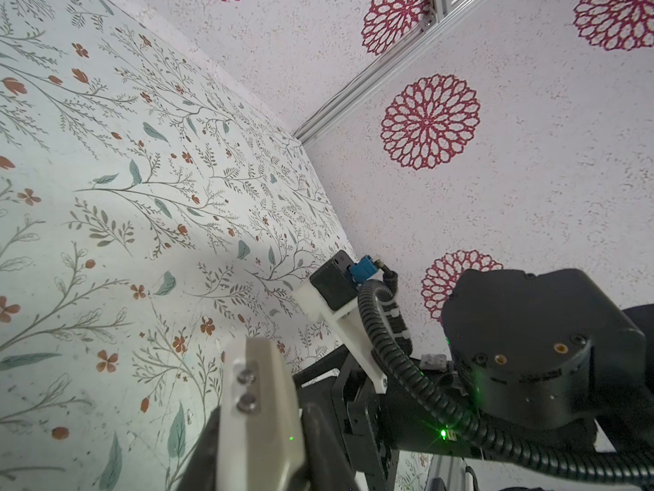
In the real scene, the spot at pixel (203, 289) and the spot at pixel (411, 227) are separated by 0.61 m, point to point.
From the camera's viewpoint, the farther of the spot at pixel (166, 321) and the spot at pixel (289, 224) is the spot at pixel (289, 224).
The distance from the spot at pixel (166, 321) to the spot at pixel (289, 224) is 0.31 m.
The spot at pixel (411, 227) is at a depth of 0.80 m.
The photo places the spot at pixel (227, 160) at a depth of 0.44 m.
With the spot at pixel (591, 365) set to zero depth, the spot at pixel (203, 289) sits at 0.11 m.
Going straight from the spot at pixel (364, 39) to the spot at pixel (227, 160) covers 0.50 m.
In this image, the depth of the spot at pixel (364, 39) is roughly 0.74 m.
